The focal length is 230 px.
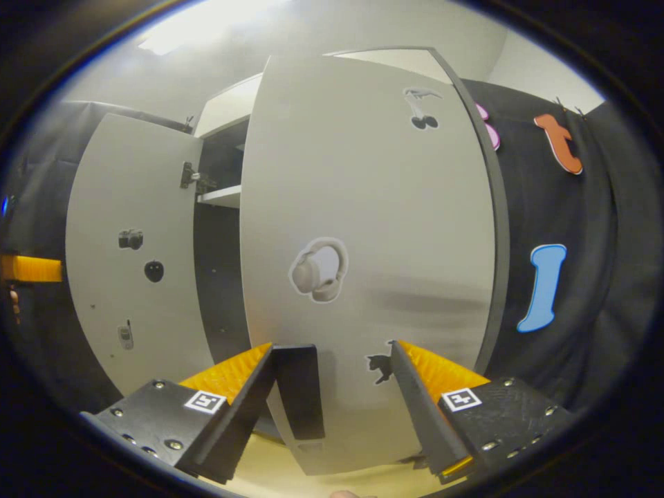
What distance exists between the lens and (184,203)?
0.345m

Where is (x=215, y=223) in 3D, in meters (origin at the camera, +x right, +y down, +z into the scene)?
(-0.251, -0.064, 0.433)

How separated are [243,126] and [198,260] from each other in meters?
0.309

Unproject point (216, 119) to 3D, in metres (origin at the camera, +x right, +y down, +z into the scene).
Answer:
(-0.240, -0.307, 0.345)

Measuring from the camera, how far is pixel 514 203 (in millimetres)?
449

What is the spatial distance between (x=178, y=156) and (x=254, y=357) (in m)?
0.419

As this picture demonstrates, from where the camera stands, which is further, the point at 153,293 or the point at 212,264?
the point at 212,264

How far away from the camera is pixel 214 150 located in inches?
15.80

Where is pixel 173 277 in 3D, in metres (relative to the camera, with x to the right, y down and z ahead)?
(-0.281, 0.055, 0.323)

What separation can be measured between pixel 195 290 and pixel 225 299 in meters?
0.099

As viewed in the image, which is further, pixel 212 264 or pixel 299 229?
pixel 212 264

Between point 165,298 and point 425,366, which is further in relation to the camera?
point 165,298

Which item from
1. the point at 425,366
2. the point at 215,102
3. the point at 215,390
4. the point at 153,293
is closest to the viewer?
the point at 215,390

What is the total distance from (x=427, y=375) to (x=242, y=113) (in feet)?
1.572

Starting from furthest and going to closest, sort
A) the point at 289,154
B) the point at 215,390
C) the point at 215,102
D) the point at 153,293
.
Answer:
the point at 215,102 → the point at 153,293 → the point at 289,154 → the point at 215,390

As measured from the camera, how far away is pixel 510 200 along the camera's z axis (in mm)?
452

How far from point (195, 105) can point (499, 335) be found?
63.71 inches

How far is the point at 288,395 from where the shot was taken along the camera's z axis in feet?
0.440

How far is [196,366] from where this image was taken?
1.086 ft

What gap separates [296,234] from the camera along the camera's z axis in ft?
0.508

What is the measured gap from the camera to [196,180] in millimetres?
364

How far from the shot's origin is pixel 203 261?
0.399 m

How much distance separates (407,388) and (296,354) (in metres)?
0.079
